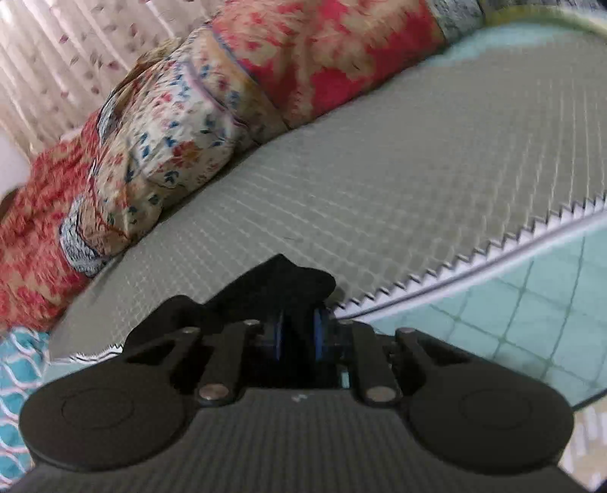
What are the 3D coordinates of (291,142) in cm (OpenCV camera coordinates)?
(-0.7, -10.4, 27.2)

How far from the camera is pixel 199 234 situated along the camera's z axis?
276 millimetres

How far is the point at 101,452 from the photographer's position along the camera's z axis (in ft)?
0.105

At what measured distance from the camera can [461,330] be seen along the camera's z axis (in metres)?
0.104

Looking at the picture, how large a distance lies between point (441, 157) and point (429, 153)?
0.034 feet

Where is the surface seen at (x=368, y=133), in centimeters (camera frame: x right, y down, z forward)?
(5.7, -9.2, 21.4)

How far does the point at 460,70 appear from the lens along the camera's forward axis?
192mm

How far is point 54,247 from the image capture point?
393 millimetres

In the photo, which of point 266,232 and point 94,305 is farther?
point 94,305

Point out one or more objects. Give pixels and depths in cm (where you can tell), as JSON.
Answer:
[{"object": "pants", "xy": [288, 281]}, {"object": "teal panel", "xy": [512, 322], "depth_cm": 8.9}]

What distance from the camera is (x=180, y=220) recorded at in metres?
0.319

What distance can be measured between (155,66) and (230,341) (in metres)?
0.615

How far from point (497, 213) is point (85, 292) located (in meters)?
0.556

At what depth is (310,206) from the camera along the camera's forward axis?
20.6 centimetres

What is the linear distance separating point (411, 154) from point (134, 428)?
199 millimetres

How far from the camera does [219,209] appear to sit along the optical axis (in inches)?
11.01

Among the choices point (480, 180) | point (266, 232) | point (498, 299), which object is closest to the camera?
point (498, 299)

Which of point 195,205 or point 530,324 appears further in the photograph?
point 195,205
